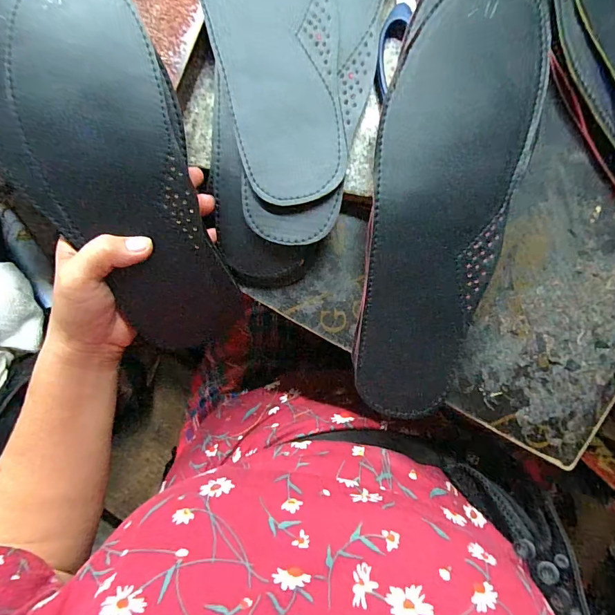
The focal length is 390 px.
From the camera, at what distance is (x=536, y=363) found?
287 millimetres

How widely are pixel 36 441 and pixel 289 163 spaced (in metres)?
0.267

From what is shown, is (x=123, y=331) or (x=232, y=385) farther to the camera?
(x=232, y=385)

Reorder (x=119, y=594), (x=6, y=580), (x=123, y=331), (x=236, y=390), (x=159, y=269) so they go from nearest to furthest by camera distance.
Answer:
(x=119, y=594), (x=6, y=580), (x=123, y=331), (x=236, y=390), (x=159, y=269)

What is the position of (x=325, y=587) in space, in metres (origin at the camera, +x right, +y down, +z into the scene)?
(0.009, 0.143, 0.202)

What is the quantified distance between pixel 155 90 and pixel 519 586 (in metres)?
0.365

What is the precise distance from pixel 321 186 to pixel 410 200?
0.059 m

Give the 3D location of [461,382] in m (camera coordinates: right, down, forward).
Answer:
(0.113, 0.055, 0.290)

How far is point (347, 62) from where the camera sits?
26.0 cm

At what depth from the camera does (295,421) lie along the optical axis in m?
0.365

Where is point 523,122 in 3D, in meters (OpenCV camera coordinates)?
(0.139, -0.119, 0.256)

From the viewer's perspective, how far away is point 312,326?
0.971 feet

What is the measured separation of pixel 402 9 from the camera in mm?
264

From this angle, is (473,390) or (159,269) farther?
(159,269)

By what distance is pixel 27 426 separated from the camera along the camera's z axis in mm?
279

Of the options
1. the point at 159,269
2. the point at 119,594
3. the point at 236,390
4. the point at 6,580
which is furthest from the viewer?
the point at 159,269

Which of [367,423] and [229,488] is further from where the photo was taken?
[367,423]

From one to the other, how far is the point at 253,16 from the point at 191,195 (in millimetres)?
124

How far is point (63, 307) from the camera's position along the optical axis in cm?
24.8

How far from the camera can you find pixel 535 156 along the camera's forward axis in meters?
0.289

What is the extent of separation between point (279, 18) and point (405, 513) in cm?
32.8

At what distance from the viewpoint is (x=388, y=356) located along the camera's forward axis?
27.9cm

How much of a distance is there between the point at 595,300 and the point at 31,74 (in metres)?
0.396
